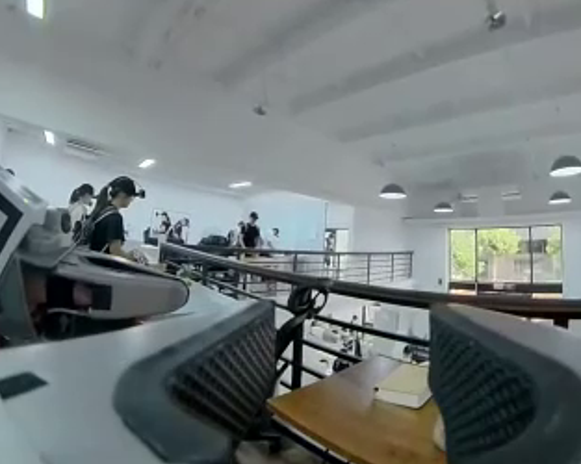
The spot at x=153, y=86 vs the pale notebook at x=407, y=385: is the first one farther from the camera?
Yes

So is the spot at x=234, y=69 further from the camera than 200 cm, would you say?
Yes

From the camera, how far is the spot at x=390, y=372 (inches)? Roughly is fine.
Looks like 41 in.

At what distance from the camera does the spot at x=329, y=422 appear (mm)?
Somewhere near 738 mm.

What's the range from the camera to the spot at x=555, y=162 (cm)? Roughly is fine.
Approximately 272 cm.

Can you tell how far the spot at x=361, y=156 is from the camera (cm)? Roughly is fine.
The depth is 590 cm.

